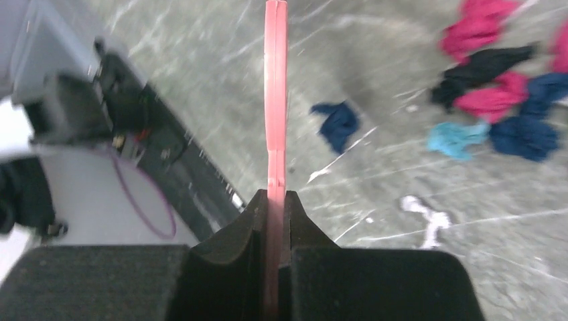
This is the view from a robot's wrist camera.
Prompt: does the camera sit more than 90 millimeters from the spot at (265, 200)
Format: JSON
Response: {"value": true}

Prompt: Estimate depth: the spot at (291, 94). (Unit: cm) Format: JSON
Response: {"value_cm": 36.3}

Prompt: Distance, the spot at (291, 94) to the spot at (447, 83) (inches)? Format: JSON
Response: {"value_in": 6.8}

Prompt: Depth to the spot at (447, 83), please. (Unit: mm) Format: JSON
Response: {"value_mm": 285}

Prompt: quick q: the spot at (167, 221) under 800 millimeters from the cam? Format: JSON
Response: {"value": true}

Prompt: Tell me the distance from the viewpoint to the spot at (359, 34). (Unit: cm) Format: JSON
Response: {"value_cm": 31.6}

